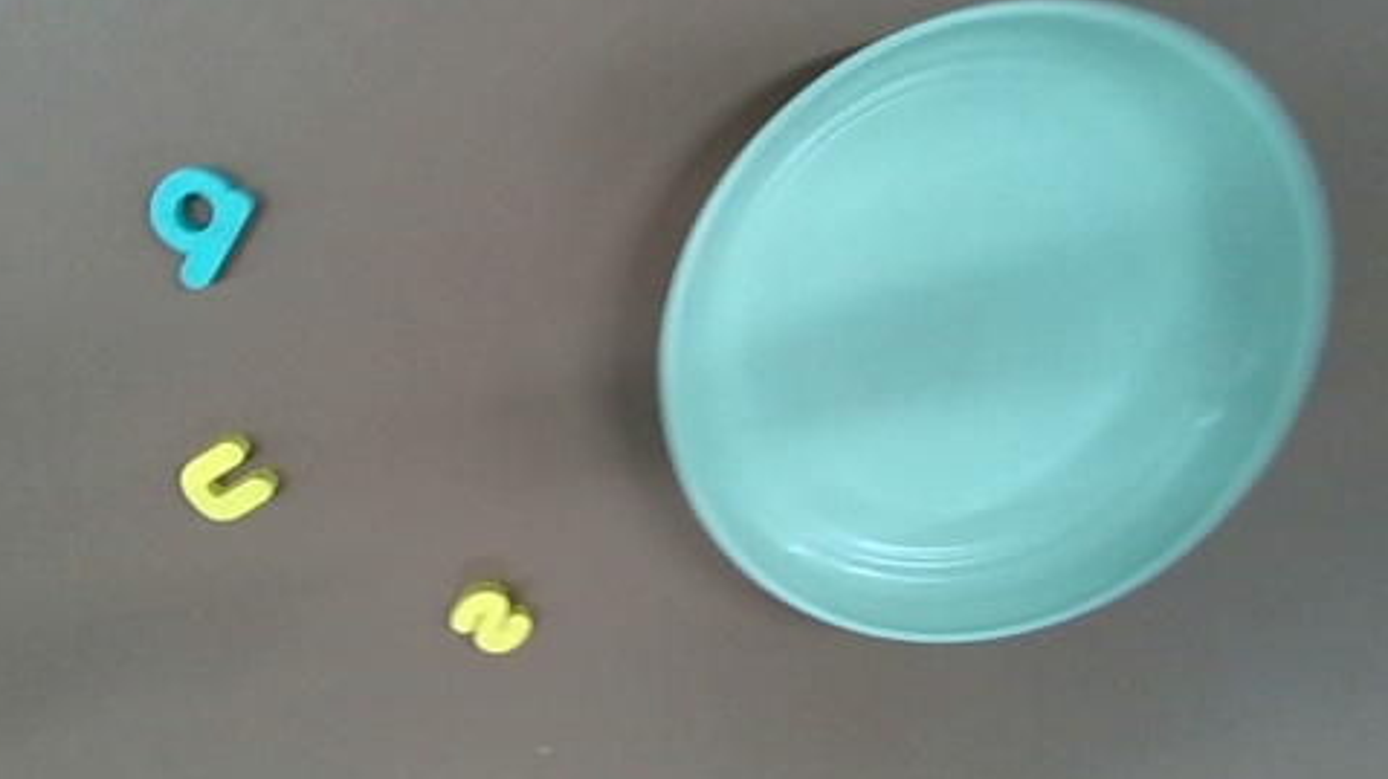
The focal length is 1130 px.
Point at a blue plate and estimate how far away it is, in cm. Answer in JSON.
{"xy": [992, 331], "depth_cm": 35.1}
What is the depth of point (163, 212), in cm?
31.4
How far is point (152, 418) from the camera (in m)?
0.34
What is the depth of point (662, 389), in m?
0.32
